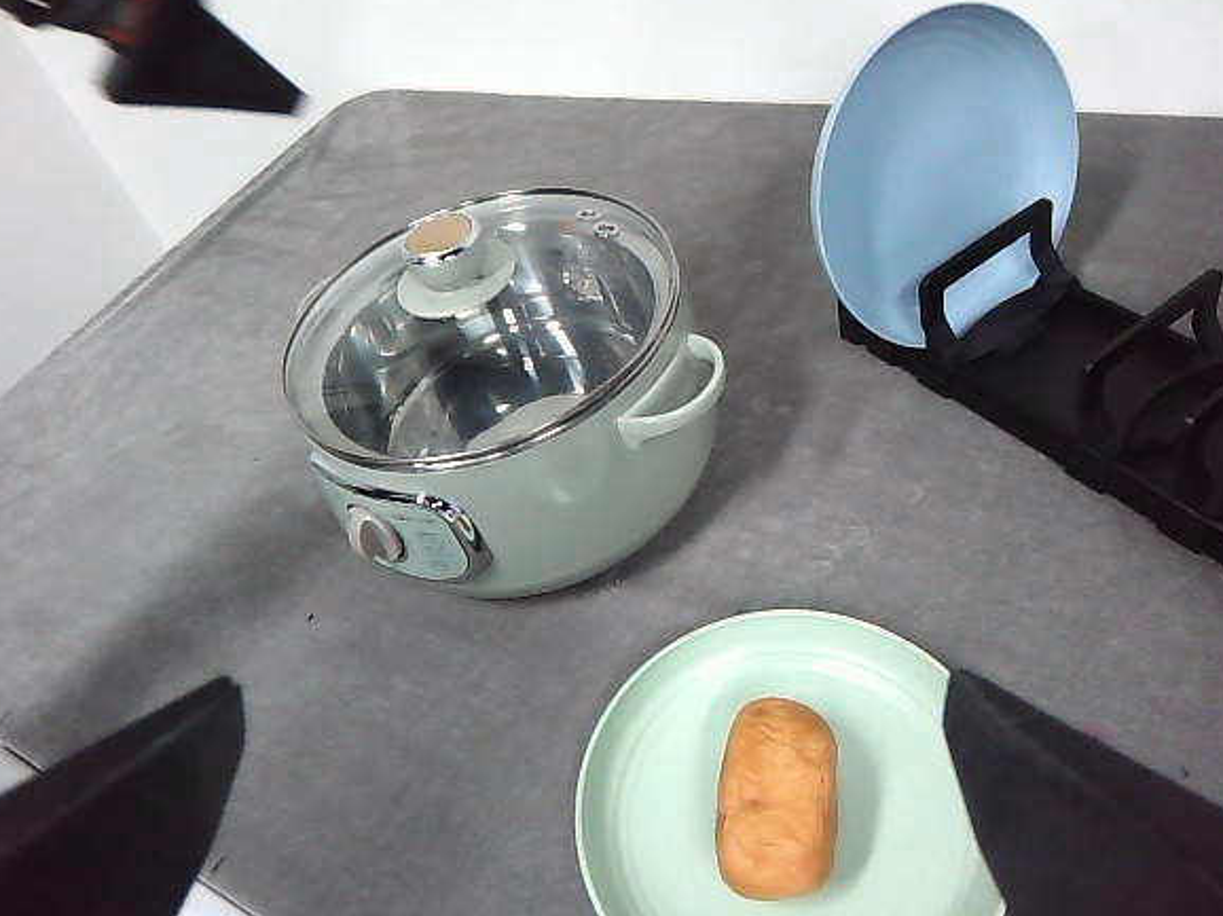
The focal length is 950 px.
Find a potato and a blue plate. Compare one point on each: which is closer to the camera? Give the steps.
Potato: pixel (779, 764), depth ~ 42.0 cm
Blue plate: pixel (953, 127), depth ~ 59.7 cm
Compare the depths: 42.0 < 59.7
Closer: potato
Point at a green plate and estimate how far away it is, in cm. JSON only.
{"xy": [906, 910], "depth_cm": 41.4}
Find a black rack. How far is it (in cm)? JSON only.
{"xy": [1141, 405], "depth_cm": 53.1}
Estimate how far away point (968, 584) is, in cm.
51.8
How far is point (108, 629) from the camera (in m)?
0.659
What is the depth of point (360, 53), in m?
1.125
